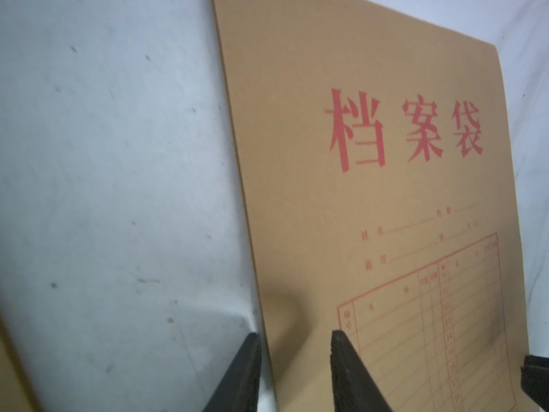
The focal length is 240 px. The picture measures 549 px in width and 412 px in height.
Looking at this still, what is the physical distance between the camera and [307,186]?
0.11m

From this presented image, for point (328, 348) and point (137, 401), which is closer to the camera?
point (137, 401)

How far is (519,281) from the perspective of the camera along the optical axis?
0.20 m

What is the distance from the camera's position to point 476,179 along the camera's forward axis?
0.17 metres

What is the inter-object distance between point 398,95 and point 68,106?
0.15 metres

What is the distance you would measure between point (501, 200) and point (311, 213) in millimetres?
191

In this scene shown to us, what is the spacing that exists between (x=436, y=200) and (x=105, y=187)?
0.567 ft

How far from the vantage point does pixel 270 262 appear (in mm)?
100

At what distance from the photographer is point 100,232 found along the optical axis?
77 mm

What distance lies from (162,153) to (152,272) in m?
0.04

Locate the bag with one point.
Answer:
[393,215]

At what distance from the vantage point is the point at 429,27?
5.96 inches

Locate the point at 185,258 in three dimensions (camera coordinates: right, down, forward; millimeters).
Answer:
(-32, 18, 88)

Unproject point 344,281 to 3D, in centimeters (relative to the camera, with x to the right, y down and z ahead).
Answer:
(3.5, 3.5, 11.5)

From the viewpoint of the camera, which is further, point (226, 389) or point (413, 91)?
point (413, 91)

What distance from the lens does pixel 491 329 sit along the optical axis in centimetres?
17.5

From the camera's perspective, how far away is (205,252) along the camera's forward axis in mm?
91

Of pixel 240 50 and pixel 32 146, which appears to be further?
pixel 240 50
